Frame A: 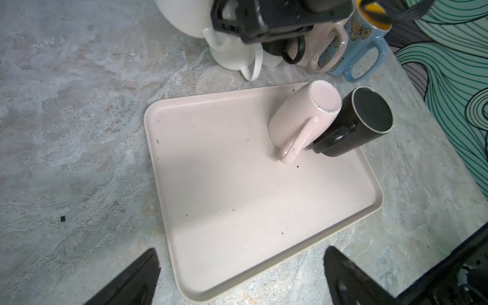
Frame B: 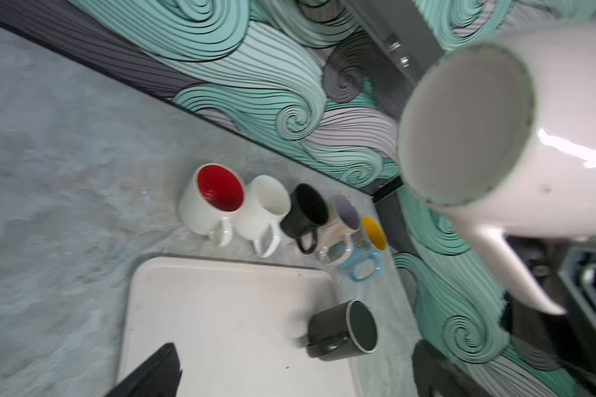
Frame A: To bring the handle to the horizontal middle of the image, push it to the left.
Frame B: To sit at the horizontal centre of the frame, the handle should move left.
